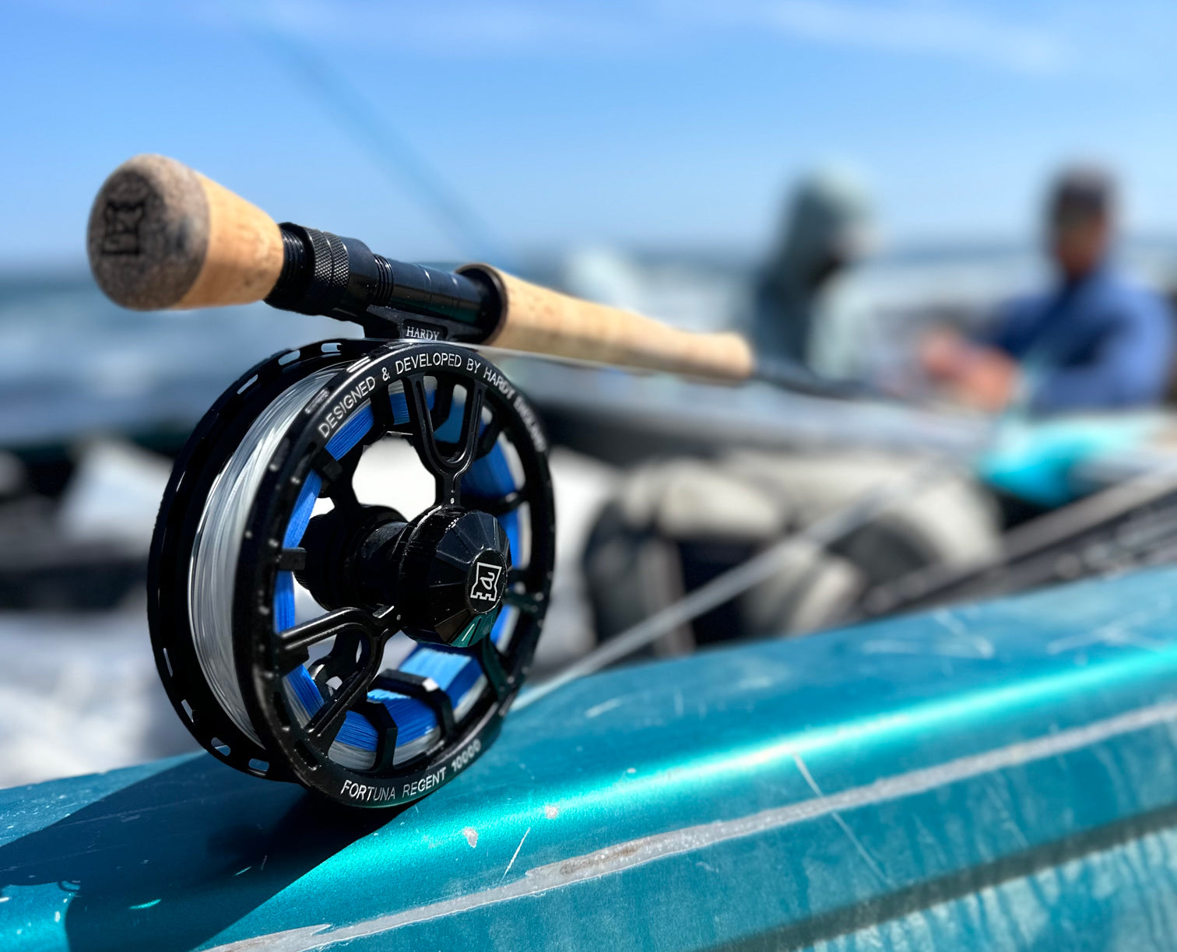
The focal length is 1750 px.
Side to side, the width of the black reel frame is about 4.4 inches.
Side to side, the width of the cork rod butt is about 1.2 inches.
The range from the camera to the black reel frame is 16.9 inches.
